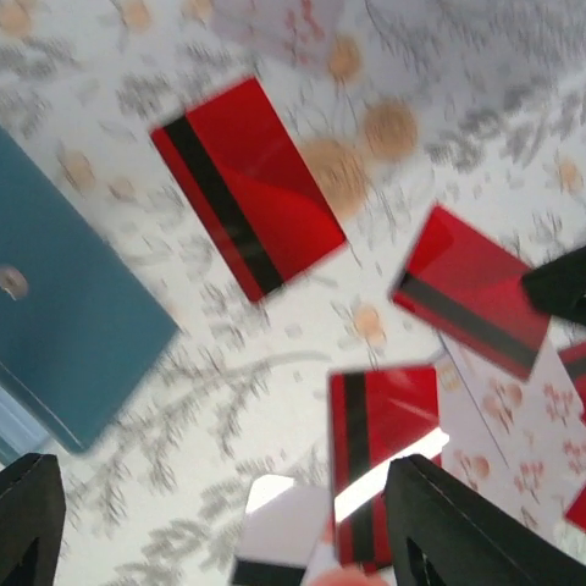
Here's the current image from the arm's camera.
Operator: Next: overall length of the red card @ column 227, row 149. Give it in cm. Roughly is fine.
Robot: Approximately 8 cm
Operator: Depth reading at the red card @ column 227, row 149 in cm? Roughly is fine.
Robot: Approximately 22 cm
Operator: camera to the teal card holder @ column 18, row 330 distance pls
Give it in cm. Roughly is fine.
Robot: Approximately 16 cm
